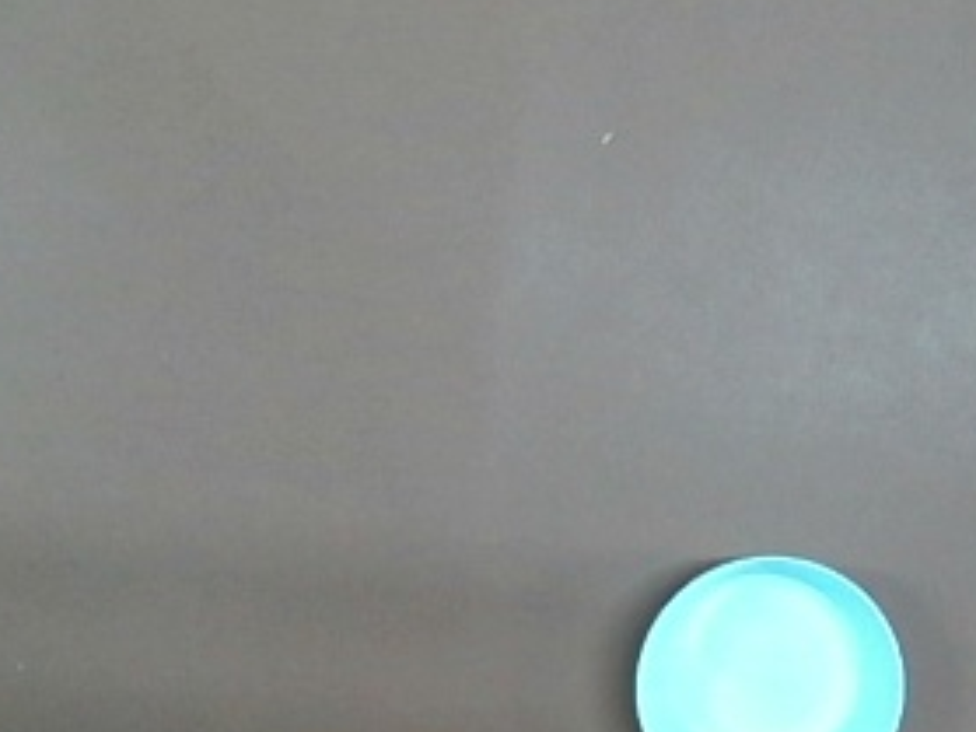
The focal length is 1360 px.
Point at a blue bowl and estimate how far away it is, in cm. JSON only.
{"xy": [767, 684], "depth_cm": 63.3}
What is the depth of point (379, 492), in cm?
63.7
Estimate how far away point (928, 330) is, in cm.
62.5
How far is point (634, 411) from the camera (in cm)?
63.1
